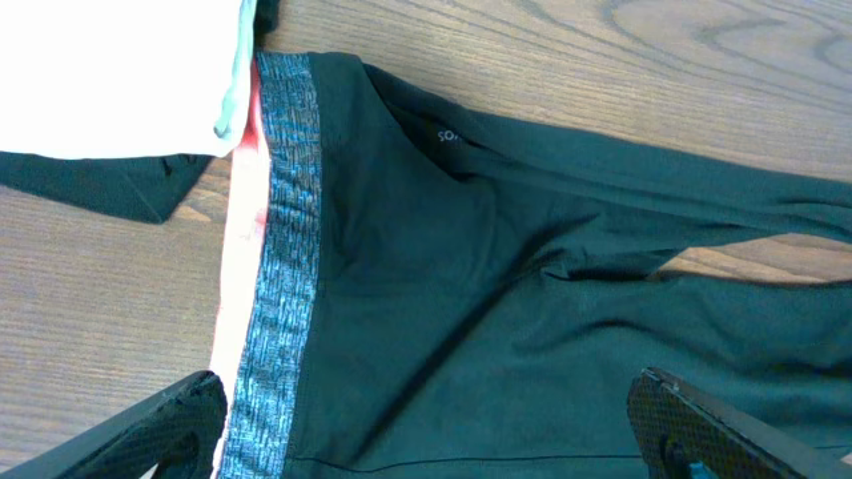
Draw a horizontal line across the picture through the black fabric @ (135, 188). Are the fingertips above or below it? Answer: below
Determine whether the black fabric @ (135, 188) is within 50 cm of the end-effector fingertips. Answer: yes
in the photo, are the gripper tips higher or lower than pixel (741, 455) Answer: higher
